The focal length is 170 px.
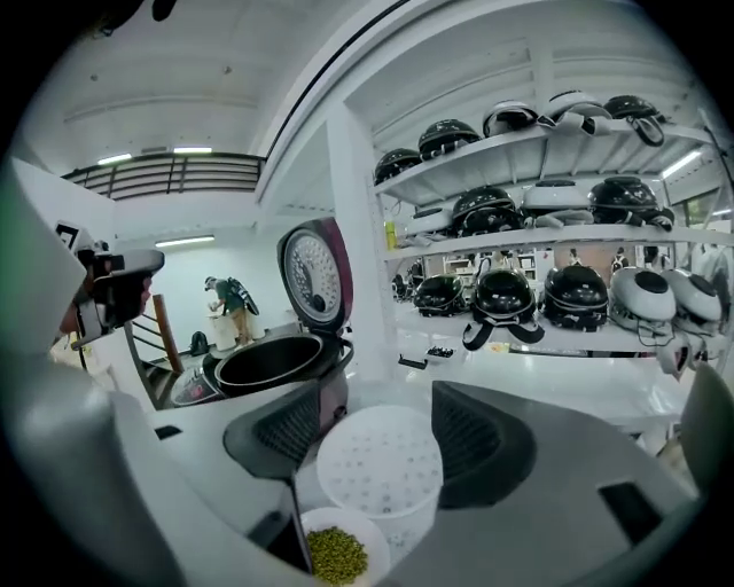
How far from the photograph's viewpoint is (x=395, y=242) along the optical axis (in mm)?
1020

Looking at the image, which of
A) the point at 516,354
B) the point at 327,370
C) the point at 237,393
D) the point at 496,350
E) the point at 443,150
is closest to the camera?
the point at 237,393

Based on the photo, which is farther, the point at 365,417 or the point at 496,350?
the point at 496,350

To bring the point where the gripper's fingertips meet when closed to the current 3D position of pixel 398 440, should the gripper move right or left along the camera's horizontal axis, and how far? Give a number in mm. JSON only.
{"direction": "right", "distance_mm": 63}

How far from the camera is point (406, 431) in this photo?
12.06 inches

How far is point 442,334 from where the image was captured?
0.879 meters

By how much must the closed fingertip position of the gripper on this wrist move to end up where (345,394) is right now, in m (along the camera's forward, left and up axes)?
(0.260, 0.050, -0.167)

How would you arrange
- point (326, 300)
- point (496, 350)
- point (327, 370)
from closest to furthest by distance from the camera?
1. point (327, 370)
2. point (326, 300)
3. point (496, 350)

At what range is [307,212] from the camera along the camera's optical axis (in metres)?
3.307

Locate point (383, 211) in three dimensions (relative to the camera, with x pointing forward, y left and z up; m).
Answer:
(1.044, -0.084, 0.567)

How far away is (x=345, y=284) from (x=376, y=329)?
2.775ft

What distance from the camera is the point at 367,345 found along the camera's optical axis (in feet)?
4.065

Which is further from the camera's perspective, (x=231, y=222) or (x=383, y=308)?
(x=231, y=222)

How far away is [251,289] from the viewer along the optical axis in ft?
12.163

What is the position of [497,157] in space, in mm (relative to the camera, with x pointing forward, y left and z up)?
(592, -619, 695)

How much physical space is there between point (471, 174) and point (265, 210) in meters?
2.971

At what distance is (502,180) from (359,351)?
5.260ft

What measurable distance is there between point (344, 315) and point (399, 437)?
0.284 meters

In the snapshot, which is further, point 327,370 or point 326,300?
point 326,300

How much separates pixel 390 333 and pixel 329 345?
2.720 ft

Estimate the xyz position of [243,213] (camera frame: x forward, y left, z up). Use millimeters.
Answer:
(2645, 2394, 1616)

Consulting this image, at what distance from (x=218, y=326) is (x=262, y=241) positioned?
2.265 metres

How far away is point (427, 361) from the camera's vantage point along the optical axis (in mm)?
849

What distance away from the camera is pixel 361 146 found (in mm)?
989

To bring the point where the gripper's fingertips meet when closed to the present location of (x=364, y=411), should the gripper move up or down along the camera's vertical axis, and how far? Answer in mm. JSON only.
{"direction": "down", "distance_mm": 192}

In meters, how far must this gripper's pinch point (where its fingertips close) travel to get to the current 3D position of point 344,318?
0.278

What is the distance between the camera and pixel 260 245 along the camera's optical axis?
378.0 centimetres
